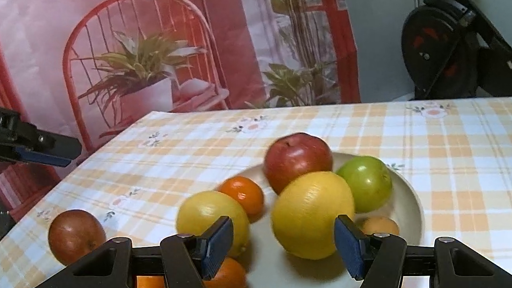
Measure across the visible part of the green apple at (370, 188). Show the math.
Actual size: about 4.5 cm
Endpoints: (354, 156), (380, 207)
Size in pixels = sqrt((380 - 354)^2 + (207 - 156)^2) = 57 px
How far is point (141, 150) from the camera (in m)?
0.479
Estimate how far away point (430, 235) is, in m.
0.201
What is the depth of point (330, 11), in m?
0.894
